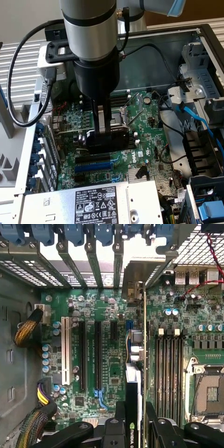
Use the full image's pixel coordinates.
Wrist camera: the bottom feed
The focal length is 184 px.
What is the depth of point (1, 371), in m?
0.170
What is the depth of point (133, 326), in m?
0.246
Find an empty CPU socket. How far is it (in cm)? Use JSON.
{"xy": [211, 394], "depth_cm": 25.3}
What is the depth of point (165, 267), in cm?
16.3
